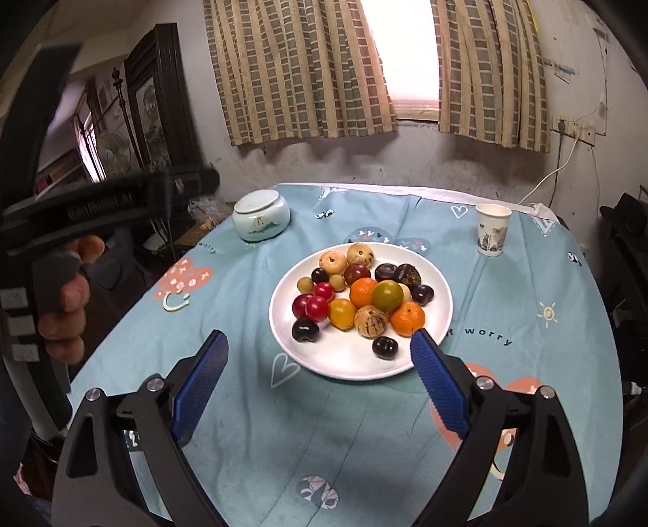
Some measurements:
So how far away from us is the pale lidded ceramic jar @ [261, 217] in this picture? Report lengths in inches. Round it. 20
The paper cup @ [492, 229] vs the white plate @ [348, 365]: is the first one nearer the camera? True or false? False.
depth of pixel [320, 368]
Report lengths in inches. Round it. 11
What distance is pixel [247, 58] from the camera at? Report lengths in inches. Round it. 33
